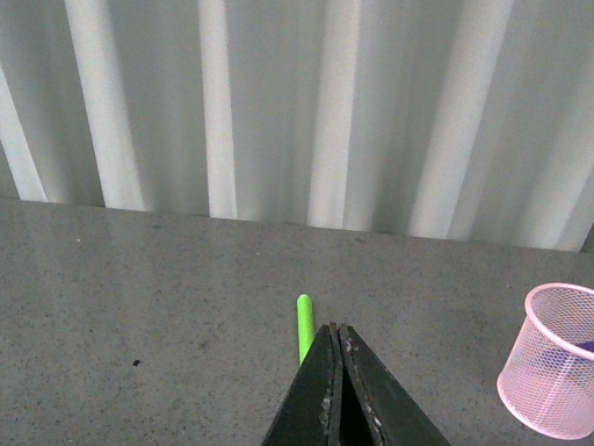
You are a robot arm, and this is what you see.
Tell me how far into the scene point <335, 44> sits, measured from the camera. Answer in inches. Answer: 21.6 inches
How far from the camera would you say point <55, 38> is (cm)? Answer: 59.6 centimeters
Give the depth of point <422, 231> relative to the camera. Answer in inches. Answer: 26.1 inches
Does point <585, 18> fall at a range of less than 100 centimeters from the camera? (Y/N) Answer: Y
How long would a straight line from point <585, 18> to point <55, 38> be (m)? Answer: 0.634 meters
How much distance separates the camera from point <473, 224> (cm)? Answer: 66.8 centimeters
